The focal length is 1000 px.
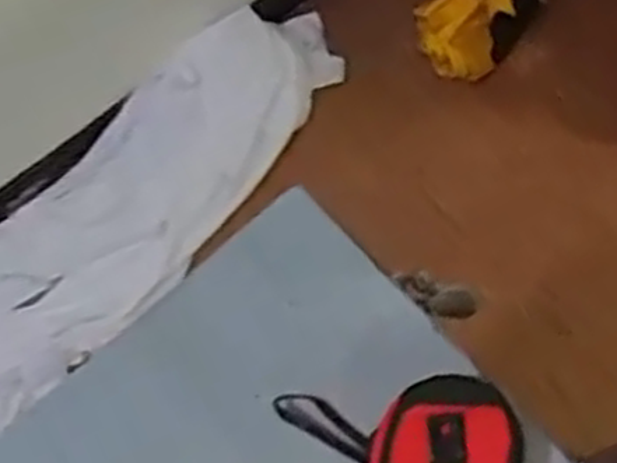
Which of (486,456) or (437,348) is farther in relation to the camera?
(437,348)

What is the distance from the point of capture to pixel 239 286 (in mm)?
687

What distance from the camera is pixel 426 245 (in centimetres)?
139.3

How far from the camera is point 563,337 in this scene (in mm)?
1303

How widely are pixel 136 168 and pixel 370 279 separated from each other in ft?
3.13

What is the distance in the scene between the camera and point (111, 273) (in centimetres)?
151.8

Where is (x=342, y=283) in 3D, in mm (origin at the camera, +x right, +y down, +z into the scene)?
(23, 34, 669)

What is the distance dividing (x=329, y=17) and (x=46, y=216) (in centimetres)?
52.5

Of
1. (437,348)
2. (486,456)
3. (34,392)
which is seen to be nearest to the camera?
(486,456)

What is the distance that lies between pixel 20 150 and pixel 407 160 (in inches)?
24.75

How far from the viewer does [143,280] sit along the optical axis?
4.981 feet

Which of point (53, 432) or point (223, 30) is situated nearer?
point (53, 432)

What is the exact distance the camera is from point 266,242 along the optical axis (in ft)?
2.27

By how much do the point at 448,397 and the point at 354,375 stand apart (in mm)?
81

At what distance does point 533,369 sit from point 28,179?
80.3cm

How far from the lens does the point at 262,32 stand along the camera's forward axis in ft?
5.18

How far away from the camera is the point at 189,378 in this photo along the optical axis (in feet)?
2.20

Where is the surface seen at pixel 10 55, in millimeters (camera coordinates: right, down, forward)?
(-423, -259, 1541)

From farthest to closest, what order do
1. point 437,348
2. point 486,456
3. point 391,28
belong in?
point 391,28
point 437,348
point 486,456

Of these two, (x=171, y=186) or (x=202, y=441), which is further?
(x=171, y=186)

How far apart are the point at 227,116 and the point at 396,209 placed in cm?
31.8

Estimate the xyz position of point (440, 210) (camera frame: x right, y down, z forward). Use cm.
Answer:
(18.7, -2.9, 142.1)

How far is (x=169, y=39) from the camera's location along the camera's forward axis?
5.495ft
